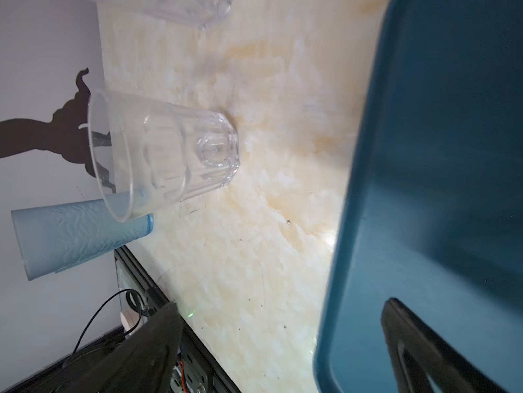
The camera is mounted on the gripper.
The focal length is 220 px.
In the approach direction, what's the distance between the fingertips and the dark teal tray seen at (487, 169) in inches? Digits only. 1.0
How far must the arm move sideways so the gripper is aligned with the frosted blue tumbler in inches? 10.4 left
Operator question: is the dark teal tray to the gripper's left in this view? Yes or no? No.
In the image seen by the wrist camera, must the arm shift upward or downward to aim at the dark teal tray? up
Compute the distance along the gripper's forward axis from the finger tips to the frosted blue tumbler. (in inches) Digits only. 6.4
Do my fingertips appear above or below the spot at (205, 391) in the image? Above.
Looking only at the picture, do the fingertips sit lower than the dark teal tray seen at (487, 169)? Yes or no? Yes.
